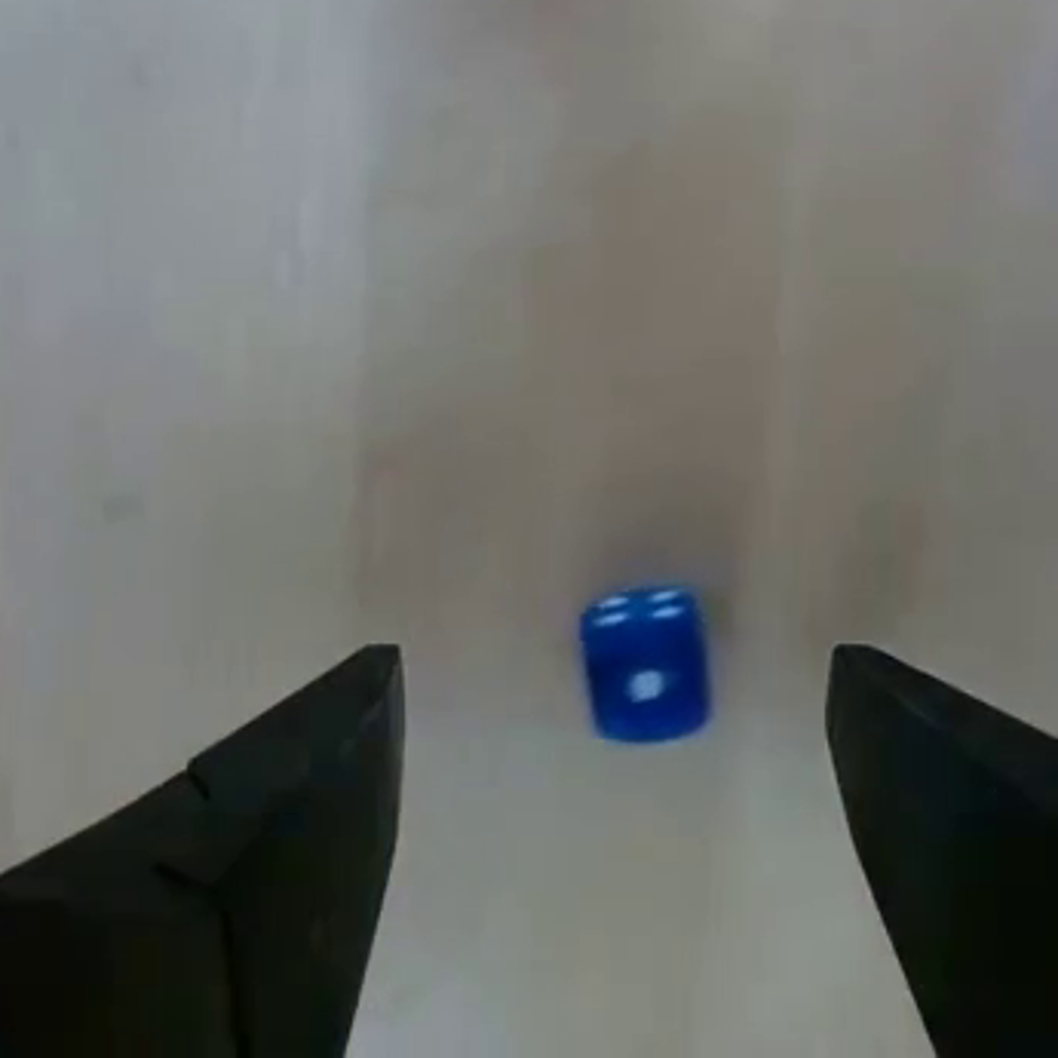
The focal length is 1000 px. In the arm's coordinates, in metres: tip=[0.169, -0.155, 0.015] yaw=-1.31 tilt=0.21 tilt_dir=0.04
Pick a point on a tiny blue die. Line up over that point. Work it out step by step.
Tiny blue die: at (642, 667)
Spot straight below the gripper: (594, 662)
Error right in the image ~ 0.006 m
Error up in the image ~ -0.001 m
Image right, in the arm's axes = (cos(yaw), sin(yaw)) = (cos(-1.31), sin(-1.31)) = (0.258, -0.966)
Image up, in the arm's axes = (-sin(yaw), cos(yaw)) = (0.966, 0.258)
Move = error right * image right + error up * image up = 0.006 * (0.258, -0.966) + (-0.001) * (0.966, 0.258) = (0.001, -0.006) m
Goal = tip + move = (0.169, -0.155) + (0.001, -0.006) = (0.170, -0.161) m
Length of the move = sqrt(0.001**2 + (-0.006)**2) = 0.006 m
Lined up to begin with (within 0.02 m)? 0.006 < 0.02, so yes
